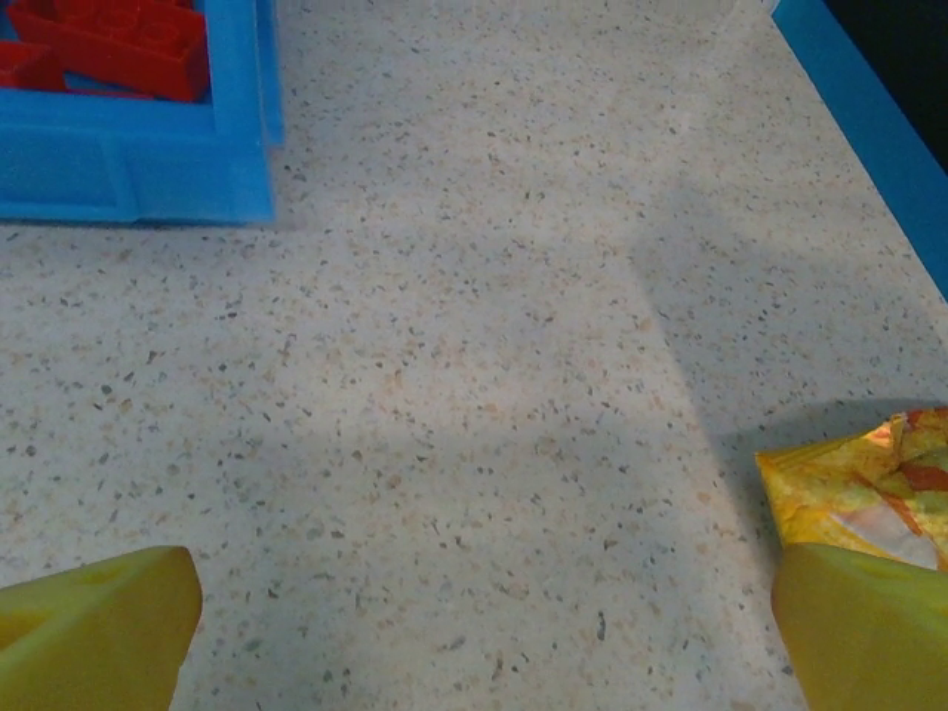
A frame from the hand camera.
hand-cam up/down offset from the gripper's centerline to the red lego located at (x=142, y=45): 84 mm up
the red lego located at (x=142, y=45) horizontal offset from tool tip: 130 mm to the left
